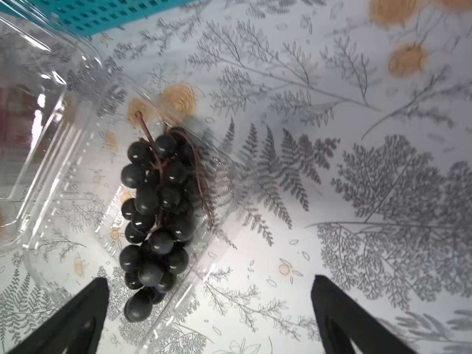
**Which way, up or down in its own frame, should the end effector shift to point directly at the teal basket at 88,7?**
Shift up.

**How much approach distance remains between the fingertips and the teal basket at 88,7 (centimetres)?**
17 centimetres forward.

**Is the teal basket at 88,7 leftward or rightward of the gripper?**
The answer is left.

